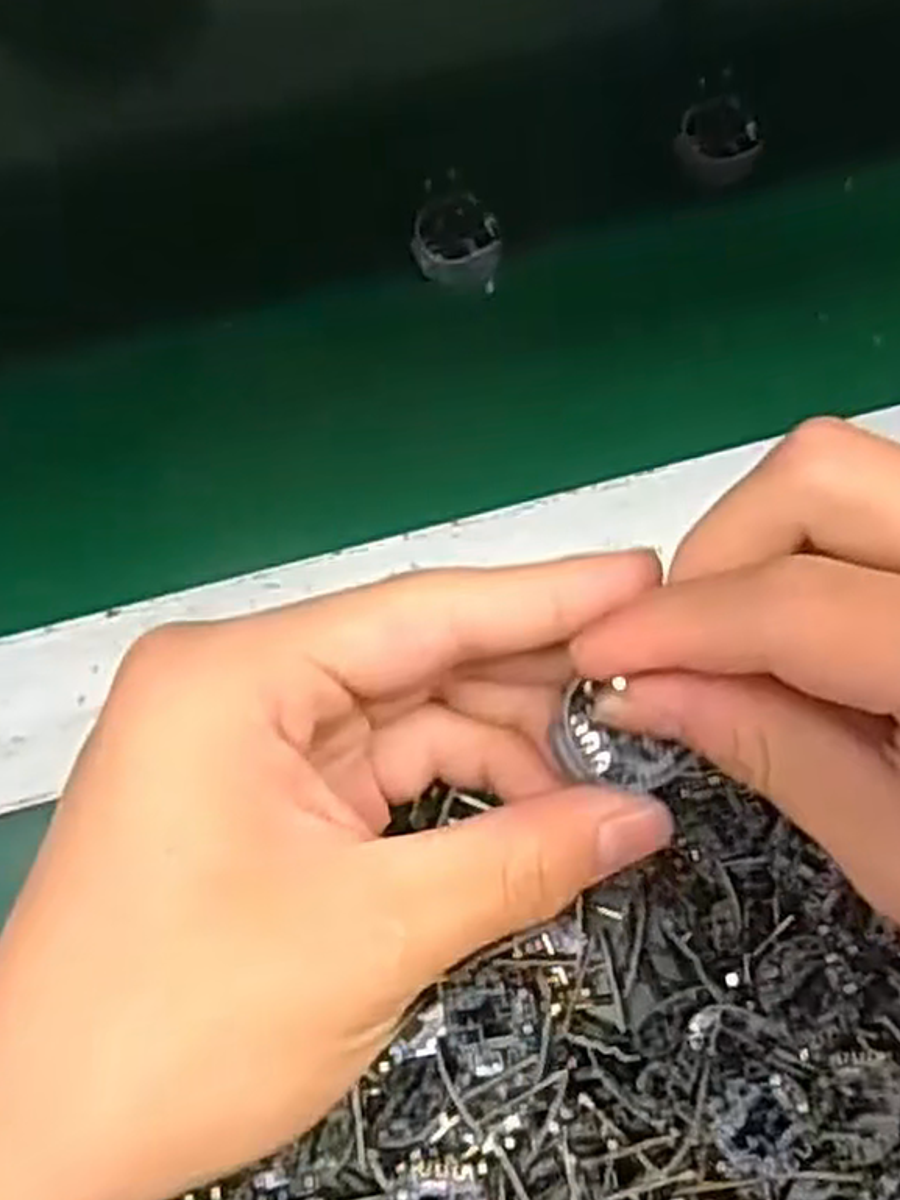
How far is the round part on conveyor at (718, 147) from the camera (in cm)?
38.3
